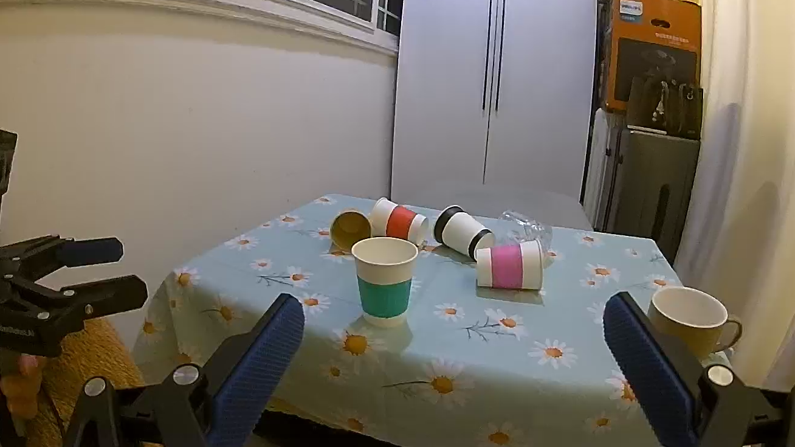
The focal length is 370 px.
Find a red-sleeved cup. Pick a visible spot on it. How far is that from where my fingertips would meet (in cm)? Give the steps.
Where the fingertips would meet: at (454, 298), depth ≈ 12.9 cm
Red-sleeved cup: at (389, 218), depth ≈ 64.8 cm
Forward = object depth − fingertip depth = 64.8 − 12.9 = 51.9 cm
Right of the fingertips ≈ -10.9 cm
Down from the fingertips ≈ 0.3 cm
Total distance = √(forward² + right² + down²) = √(51.9² + (-10.9)² + 0.3²) = 53.0 cm
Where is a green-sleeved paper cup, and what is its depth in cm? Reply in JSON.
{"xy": [395, 273], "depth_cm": 39.3}
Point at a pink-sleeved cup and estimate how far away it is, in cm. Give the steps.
Location: (507, 264)
Opposite edges: (476, 265), (542, 265)
Size in pixels = 542 − 476 = 66 px
Actual size ≈ 9.1 cm
Depth = focal length × actual size ÷ size in pixels = 370 × 9.1 ÷ 66 = 51.0 cm
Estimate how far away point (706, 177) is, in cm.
108.9
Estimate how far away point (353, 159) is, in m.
1.661
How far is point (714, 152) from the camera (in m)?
1.050
